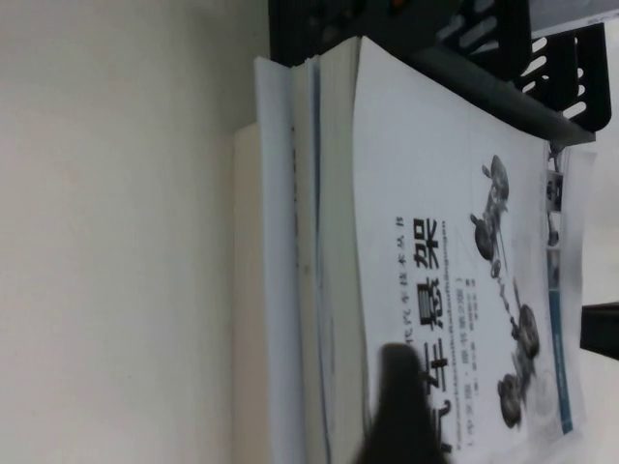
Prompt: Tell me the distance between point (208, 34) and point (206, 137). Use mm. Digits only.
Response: 51

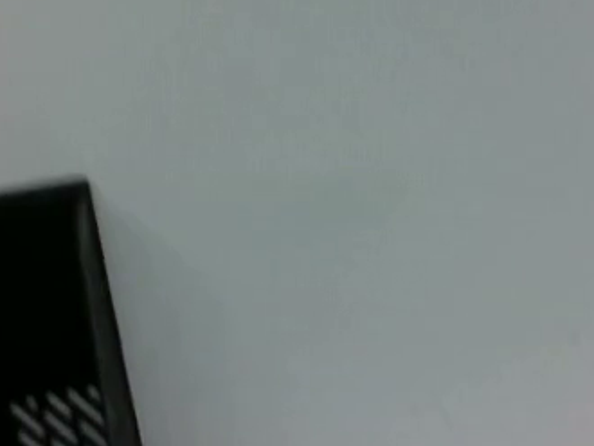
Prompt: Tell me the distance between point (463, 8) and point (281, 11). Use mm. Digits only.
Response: 96

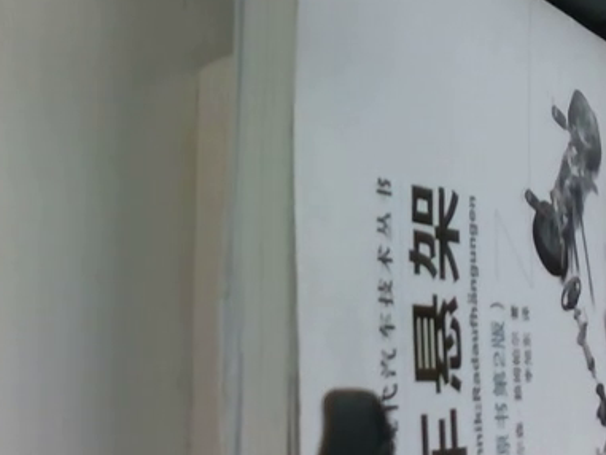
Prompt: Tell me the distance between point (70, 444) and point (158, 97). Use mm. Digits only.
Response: 106

